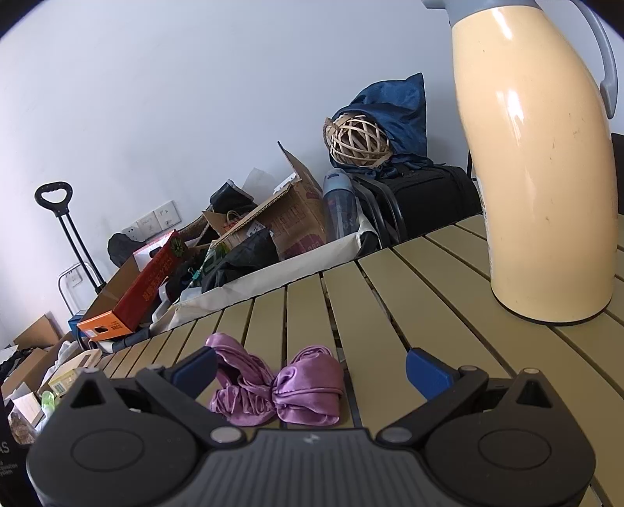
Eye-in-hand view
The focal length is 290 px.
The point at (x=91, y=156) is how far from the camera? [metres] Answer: 0.816
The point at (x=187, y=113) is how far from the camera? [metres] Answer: 0.817
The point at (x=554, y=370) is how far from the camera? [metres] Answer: 0.146
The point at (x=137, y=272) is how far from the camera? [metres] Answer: 0.825
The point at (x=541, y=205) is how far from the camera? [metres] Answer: 0.150
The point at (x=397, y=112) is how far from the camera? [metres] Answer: 0.704
